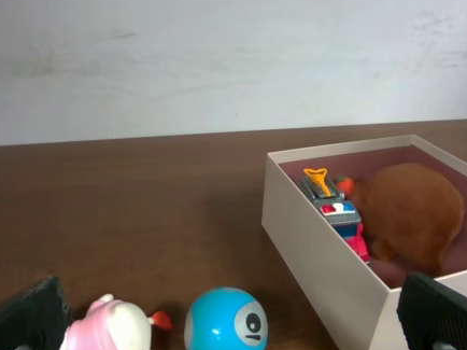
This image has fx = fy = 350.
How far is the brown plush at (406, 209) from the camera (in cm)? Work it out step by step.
Actual size ≈ 9.7 cm
Edge pixels: (392, 257), (419, 165)
Apparent size = √((419 - 392)² + (257 - 165)²) = 96 px
Distance from the camera = focal length × actual size / apparent size = 350 × 9.7 / 96 = 35.4 cm
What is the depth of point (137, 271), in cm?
33.6
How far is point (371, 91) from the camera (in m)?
0.665
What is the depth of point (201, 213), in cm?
42.0
